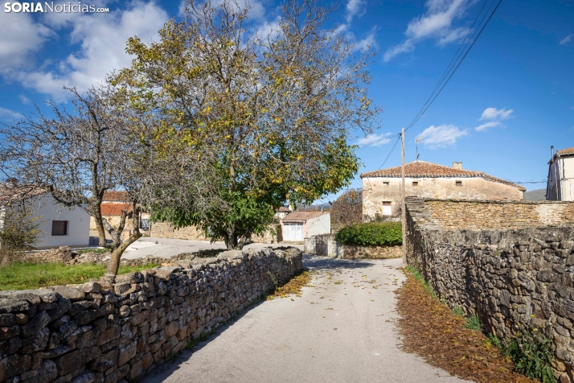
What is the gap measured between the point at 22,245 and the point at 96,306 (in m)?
15.6

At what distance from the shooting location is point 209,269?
23.7 ft

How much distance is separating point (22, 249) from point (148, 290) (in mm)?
15005

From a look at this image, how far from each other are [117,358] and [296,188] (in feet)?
29.0

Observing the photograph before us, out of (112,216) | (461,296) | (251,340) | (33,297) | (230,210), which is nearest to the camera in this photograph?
(33,297)

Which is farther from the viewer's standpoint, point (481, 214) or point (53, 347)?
point (481, 214)

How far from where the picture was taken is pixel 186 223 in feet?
43.8

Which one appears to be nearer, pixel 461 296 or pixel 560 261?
pixel 560 261

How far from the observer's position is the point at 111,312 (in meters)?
4.22

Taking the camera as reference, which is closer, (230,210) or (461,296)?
(461,296)

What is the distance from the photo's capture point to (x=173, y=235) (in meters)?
43.3

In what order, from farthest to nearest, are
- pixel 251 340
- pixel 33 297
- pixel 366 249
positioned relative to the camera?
pixel 366 249
pixel 251 340
pixel 33 297

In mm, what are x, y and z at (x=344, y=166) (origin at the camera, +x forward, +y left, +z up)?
(14172, -2119, 904)

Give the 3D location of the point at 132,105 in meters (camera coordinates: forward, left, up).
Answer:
(11.77, 4.74, 2.65)

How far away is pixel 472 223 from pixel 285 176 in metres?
10.6

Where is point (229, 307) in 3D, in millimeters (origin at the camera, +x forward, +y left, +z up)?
(8000, 1196, -2417)

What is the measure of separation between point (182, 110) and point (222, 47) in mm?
2459

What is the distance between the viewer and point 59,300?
3.50 meters

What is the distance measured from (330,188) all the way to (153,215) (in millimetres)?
6161

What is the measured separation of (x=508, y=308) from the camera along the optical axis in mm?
5402

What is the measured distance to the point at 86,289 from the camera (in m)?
3.96

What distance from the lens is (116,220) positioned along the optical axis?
43.2 m

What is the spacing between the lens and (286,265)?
13.5m
